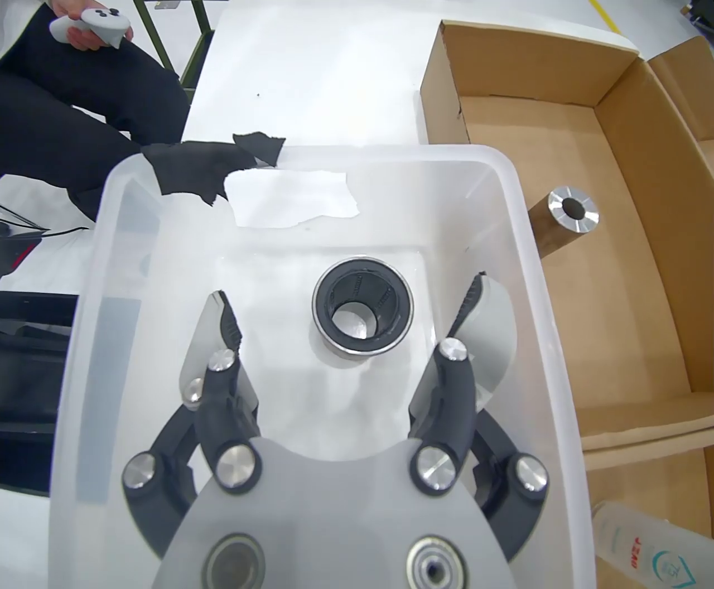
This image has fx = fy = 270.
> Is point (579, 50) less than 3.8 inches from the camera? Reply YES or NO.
NO.
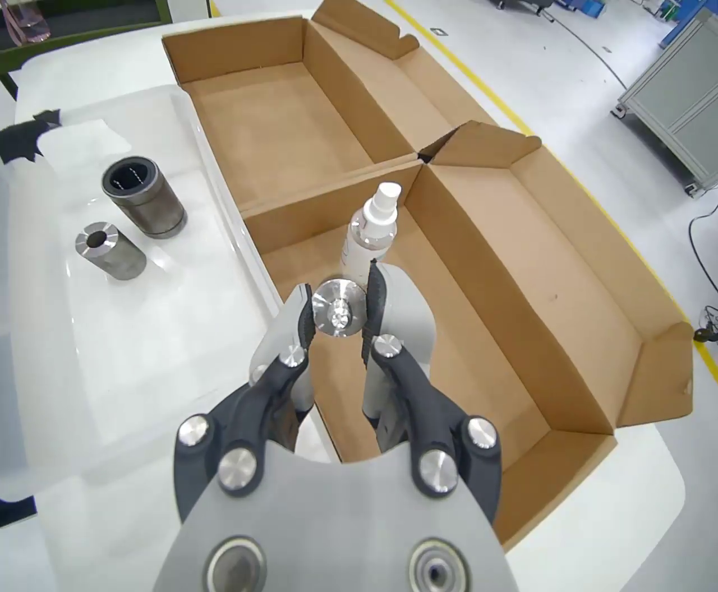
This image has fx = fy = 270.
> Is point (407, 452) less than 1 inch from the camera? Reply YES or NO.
NO.
